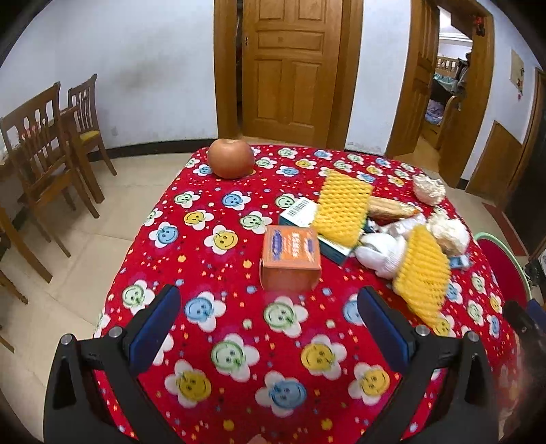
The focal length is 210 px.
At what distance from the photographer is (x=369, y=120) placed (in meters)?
1.272

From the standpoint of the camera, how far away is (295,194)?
0.302 meters

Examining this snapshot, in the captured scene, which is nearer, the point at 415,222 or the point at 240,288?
the point at 240,288

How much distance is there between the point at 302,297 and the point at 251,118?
184.4 centimetres

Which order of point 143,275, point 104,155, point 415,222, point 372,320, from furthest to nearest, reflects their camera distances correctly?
1. point 104,155
2. point 415,222
3. point 143,275
4. point 372,320

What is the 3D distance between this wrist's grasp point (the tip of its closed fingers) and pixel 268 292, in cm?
6.7

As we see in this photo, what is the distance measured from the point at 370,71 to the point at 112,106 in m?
2.135

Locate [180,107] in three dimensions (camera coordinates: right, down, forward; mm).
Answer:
(-704, -925, 1338)

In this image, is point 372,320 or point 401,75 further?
point 401,75

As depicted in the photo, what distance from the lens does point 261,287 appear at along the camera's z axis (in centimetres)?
19.5

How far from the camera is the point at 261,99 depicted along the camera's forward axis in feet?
5.105

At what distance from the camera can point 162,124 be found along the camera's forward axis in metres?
1.444

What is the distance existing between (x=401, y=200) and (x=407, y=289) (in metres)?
0.221

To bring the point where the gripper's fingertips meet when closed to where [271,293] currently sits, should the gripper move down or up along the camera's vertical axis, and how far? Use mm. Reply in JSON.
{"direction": "down", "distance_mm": 28}

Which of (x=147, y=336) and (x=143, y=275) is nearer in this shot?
(x=147, y=336)

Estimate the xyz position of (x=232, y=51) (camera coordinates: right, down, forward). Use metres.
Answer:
(-0.274, -1.278, 1.120)

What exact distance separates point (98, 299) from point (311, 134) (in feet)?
6.129

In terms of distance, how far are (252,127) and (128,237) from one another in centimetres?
138.6

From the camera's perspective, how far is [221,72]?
1144 millimetres

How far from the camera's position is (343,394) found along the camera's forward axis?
0.120 meters

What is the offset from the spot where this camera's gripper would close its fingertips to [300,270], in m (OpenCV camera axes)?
(0.024, 0.001, 0.034)

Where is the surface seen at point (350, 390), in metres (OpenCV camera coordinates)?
(0.065, 0.133, 0.122)

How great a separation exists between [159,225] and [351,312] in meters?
0.243

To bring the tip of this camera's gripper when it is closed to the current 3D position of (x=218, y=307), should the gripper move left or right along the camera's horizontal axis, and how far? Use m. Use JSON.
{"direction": "left", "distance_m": 0.046}

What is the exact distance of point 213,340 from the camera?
0.504 ft

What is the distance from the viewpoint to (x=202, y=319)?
0.166 m

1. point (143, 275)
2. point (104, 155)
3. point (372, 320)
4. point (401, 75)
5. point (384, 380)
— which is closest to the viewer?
point (372, 320)
